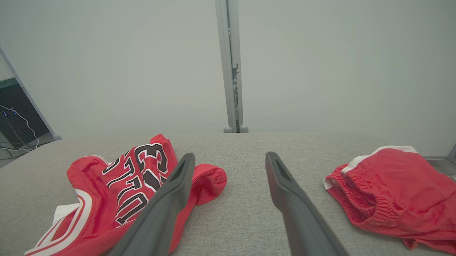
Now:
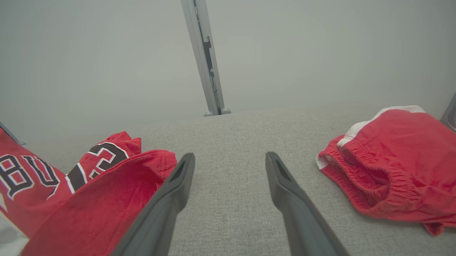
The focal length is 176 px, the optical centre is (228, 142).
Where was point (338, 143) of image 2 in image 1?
[342, 170]
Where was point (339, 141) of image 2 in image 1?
[343, 168]
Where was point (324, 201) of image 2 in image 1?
[327, 214]
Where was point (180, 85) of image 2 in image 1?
[206, 101]
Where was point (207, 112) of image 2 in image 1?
[227, 127]
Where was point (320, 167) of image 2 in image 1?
[326, 187]
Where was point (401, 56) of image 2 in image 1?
[411, 95]
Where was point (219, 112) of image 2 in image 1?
[238, 128]
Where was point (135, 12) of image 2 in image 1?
[178, 38]
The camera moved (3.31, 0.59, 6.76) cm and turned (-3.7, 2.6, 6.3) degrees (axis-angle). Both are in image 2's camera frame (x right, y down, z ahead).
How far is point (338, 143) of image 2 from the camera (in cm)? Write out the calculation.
Same point in image 1: (342, 170)
Lens distortion: small
With the camera's turn undone = (342, 170) rotated by (3.7, -2.6, -6.3) degrees = (332, 146)
Parallax in x = 332 − 338 = -6 px, too small to triangulate
Depth ≈ 21.5 cm
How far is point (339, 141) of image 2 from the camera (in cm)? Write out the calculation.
Same point in image 1: (343, 168)
Lens distortion: small
With the camera's turn undone = (343, 168) rotated by (3.7, -2.6, -6.3) degrees = (333, 144)
Parallax in x = 333 − 339 = -6 px, too small to triangulate
Depth ≈ 21.8 cm
